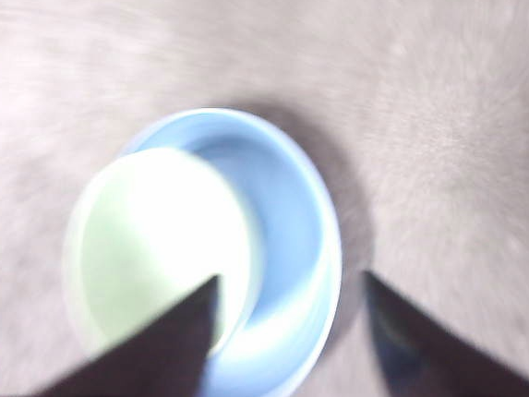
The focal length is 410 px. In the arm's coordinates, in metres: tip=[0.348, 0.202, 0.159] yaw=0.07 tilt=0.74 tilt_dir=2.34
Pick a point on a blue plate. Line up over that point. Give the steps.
Blue plate: at (267, 359)
Going straight down, the gripper lands at: (407, 273)
Offset right in the picture ≈ -0.085 m
Offset up in the picture ≈ -0.054 m
Picture right, in the arm's axes = (cos(yaw), sin(yaw)) = (cos(0.07), sin(0.07)) = (0.998, 0.070)
Picture up, in the arm's axes = (-sin(yaw), cos(yaw)) = (-0.070, 0.998)
Move = offset right * picture right + offset up * picture up = -0.085 * (0.998, 0.070) + (-0.054) * (-0.070, 0.998) = (-0.081, -0.060) m
New position = tip + move = (0.348, 0.202) + (-0.081, -0.060) = (0.267, 0.142) m
Distance to move = sqrt((-0.081)^2 + (-0.060)^2) = 0.101 m
Lined up before moving (within 0.02 m)? 0.101 >= 0.02, so no
